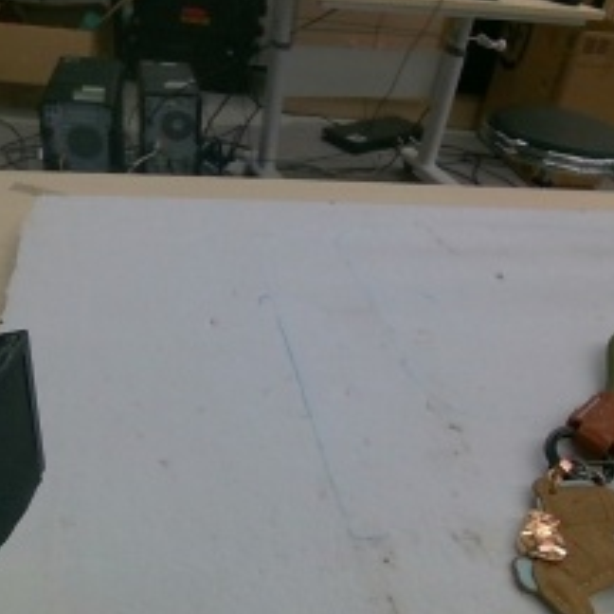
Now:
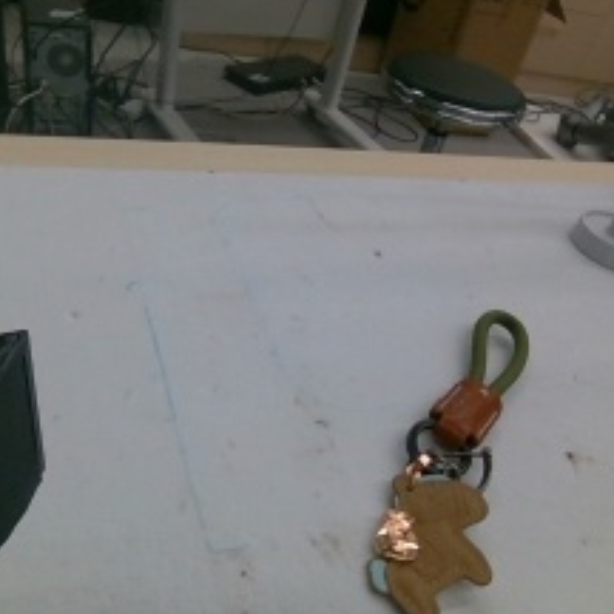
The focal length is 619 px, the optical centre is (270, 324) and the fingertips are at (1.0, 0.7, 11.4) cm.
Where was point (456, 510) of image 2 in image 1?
[604, 515]
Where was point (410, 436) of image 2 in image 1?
[548, 443]
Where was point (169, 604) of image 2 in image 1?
[315, 582]
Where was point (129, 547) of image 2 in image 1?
[274, 527]
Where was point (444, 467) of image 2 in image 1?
[588, 474]
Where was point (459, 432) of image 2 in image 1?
[601, 441]
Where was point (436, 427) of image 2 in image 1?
[575, 436]
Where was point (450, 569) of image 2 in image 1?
[603, 573]
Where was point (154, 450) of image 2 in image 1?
[293, 443]
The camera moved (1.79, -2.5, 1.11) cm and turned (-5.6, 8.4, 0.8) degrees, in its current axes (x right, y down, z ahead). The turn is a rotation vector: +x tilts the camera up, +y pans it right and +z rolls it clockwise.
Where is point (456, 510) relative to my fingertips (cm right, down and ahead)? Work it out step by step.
Match in image 1: (604, 515)
Lens distortion: small
Corrected for the turn = (604, 515) rotated by (5.6, -8.4, -0.8) degrees = (490, 437)
Parallax in y = 437 - 510 = -73 px
Pixels from centre = 437 - 324 = 113 px
Depth = (focal length * move down - pixels from centre * move ahead) / parallax = (619 * (-2.5) - 113 * 1.11) / (-73) = (-1547.5 - 125.43) / (-73) = -1672.93 / (-73) = 22.9 cm
Right of the camera = (x - centre x) * depth / focal length = (456 - 270) * 22.9 / 619 = 6.9 cm
Down from the camera = (y - centre y) * depth / focal length = (510 - 324) * 22.9 / 619 = 6.9 cm
From the fingertips = (right, down, depth) - fingertips = (6.9, 6.9, 22.9) - (1.0, 0.7, 11.4) = (5.9, 6.2, 11.5) cm
Would the fingertips close on that exact spot? no
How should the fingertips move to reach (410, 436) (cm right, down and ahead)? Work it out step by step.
Match in image 1: (548, 443)
Lens distortion: small
Corrected for the turn = (548, 443) rotated by (5.6, -8.4, -0.8) degrees = (443, 374)
Parallax in y = 374 - 436 = -62 px
Pixels from centre = 374 - 324 = 50 px
Depth = (focal length * move down - pixels from centre * move ahead) / parallax = (619 * (-2.5) - 50 * 1.11) / (-62) = (-1547.5 - 55.5) / (-62) = -1603 / (-62) = 25.9 cm
Right of the camera = (x - centre x) * depth / focal length = (410 - 270) * 25.9 / 619 = 5.9 cm
Down from the camera = (y - centre y) * depth / focal length = (436 - 324) * 25.9 / 619 = 4.7 cm
From the fingertips = (right, down, depth) - fingertips = (5.9, 4.7, 25.9) - (1.0, 0.7, 11.4) = (4.9, 4.0, 14.5) cm
Would the fingertips close on that exact spot? no
